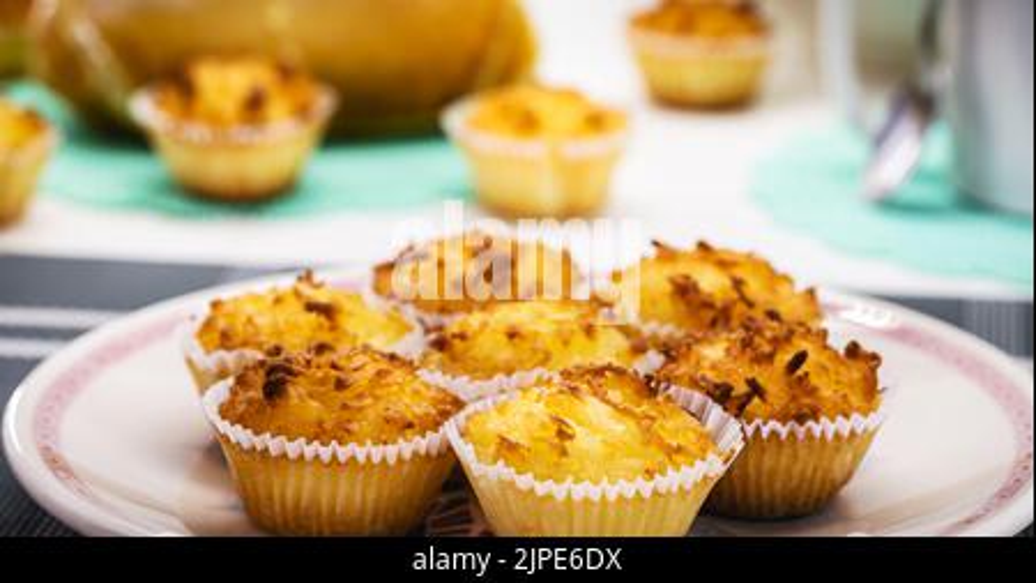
Longest side of the white paper cupcake liner seen at x=620, y=487 — how long? [mm] Roughly is fine.
70
Please estimate the real-world length of the queijadinha pastry seen at x=590, y=457, taking its longest visible dimension. [mm] Roughly is fine.
66
What depth does the camera see the fluted paper liner seen at x=599, y=498 at? [mm] Roughly is fine.
614
I'm wondering how far the fluted paper liner seen at x=599, y=498 is from the white paper cupcake liner seen at x=620, y=487. [mm] Roughly is fine.
6
